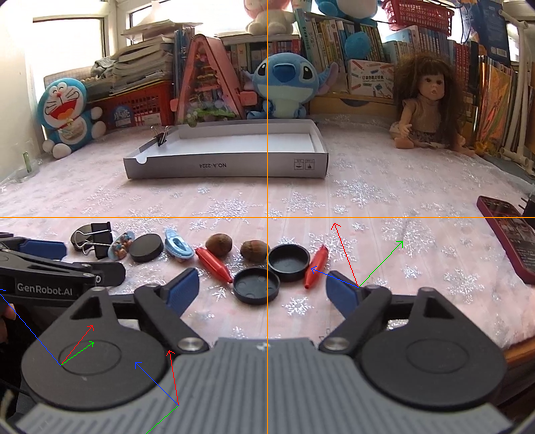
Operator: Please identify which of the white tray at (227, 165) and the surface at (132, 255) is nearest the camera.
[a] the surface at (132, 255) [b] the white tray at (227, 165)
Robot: a
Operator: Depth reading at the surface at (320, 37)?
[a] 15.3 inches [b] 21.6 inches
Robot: b
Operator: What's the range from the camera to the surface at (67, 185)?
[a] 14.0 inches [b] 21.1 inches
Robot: a
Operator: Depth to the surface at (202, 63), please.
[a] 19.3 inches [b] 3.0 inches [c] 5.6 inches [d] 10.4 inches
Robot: a
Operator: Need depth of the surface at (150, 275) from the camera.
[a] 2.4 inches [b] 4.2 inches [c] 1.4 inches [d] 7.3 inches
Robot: d
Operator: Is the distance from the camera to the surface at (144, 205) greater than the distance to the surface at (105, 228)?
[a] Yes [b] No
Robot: a
